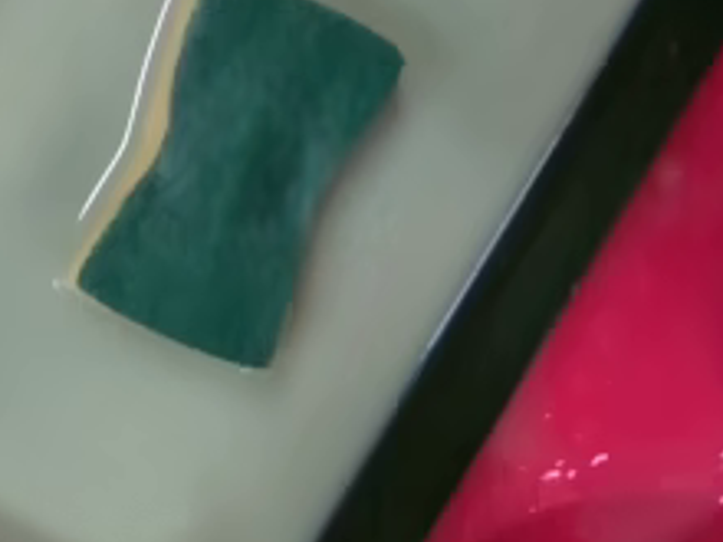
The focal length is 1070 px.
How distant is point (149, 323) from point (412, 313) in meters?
0.079

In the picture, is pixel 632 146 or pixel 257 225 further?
pixel 632 146

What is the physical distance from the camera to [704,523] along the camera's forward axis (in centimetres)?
33.5

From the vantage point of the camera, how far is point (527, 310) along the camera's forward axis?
28.3 centimetres

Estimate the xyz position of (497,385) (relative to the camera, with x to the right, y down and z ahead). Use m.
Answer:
(0.033, 0.028, 0.276)

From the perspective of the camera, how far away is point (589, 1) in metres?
0.306

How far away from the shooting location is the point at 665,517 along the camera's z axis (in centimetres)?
33.1

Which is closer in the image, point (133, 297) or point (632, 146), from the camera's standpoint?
point (133, 297)

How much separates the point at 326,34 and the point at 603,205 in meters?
0.082

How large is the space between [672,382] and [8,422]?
189 mm

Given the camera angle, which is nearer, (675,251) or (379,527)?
(379,527)

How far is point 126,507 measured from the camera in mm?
282

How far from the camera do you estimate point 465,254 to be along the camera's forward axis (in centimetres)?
30.2

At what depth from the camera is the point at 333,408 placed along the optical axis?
0.969 ft

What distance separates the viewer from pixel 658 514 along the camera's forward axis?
33.0 centimetres

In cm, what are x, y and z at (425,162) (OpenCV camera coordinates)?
(1.6, -3.0, 29.7)

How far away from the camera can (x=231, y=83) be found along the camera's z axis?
0.253 meters

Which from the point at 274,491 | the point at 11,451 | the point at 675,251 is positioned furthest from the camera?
the point at 675,251

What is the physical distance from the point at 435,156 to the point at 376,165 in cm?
1.7

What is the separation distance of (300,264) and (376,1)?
74 mm

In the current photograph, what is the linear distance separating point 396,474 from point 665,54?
130mm

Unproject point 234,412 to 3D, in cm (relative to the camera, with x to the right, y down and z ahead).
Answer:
(-3.5, 3.8, 28.8)

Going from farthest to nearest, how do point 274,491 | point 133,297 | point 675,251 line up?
point 675,251 → point 274,491 → point 133,297
